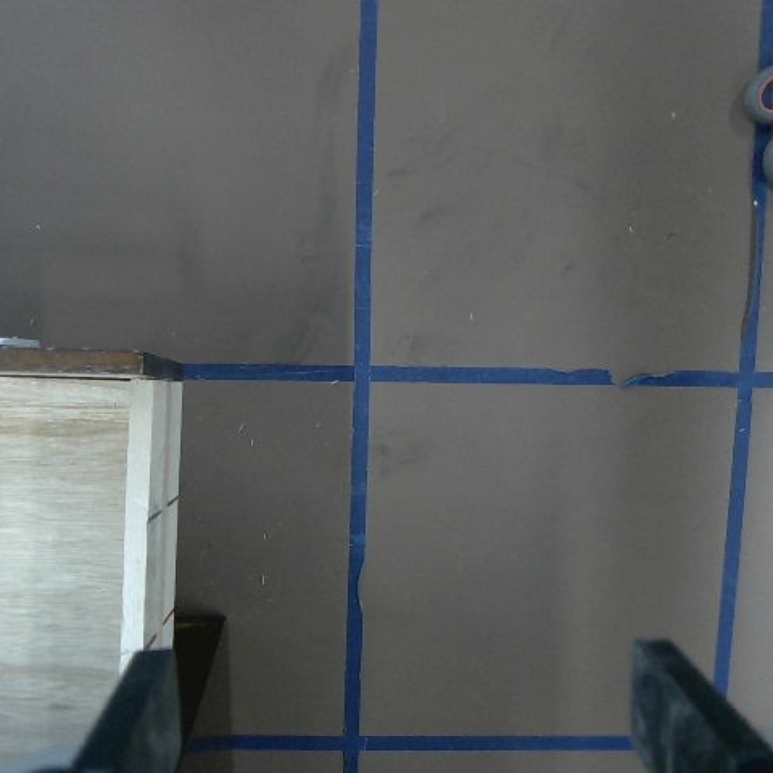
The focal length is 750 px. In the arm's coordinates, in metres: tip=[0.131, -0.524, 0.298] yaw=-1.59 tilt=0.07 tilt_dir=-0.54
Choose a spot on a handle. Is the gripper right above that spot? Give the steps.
Handle: at (767, 76)
Spot straight below the gripper: (351, 460)
Gap right in the image ≈ 0.246 m
Gap up in the image ≈ 0.222 m
Image right, in the arm's axes = (cos(yaw), sin(yaw)) = (cos(-1.59), sin(-1.59)) = (-0.019, -1.000)
Image up, in the arm's axes = (-sin(yaw), cos(yaw)) = (1.000, -0.019)
Move = gap right * image right + gap up * image up = 0.246 * (-0.019, -1.000) + 0.222 * (1.000, -0.019) = (0.217, -0.250) m
Target = tip + move = (0.131, -0.524) + (0.217, -0.250) = (0.348, -0.774) m
Distance to move = sqrt(0.217^2 + (-0.250)^2) = 0.331 m
Lined up (within 0.02 m)? 0.331 >= 0.02, so no
